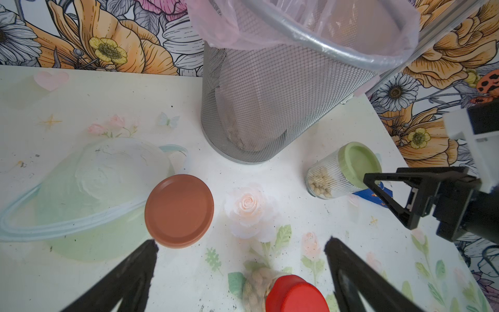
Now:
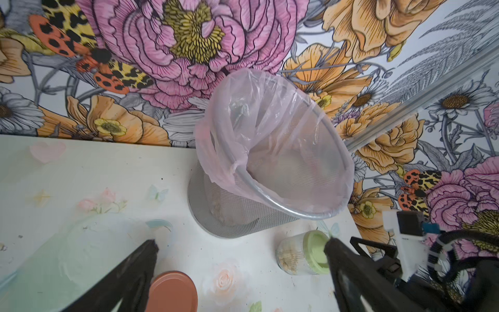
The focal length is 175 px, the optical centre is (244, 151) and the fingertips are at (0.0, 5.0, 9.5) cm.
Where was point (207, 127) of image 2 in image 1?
out of view
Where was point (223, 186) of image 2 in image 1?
[227, 45]
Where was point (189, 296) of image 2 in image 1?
[204, 196]
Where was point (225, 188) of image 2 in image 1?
[229, 46]
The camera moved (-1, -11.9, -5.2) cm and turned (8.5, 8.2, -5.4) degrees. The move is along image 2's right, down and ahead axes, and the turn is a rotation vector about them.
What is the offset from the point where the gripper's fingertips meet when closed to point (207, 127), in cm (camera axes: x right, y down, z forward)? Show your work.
Same point in image 1: out of view, so can't triangulate
Depth by eye ≈ 25.0 cm
Right of the camera ≈ -5.2 cm
Down from the camera ≈ -3.2 cm
Offset = (right, down, depth) - fingertips = (-5.2, -3.2, 25.0) - (0.0, 5.0, 9.5) = (-5.2, -8.2, 15.5) cm
Between the fingers? no
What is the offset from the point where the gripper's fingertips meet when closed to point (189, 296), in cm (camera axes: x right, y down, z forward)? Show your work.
Same point in image 1: (204, 196)
Lens distortion: small, but non-square pixels can throw off triangulation
Depth by eye ≈ 26.2 cm
Right of the camera ≈ -8.1 cm
Down from the camera ≈ 20.3 cm
Offset = (right, down, depth) - fingertips = (-8.1, 20.3, 26.2) - (0.0, 5.0, 9.5) = (-8.1, 15.3, 16.7) cm
Between the fingers? no
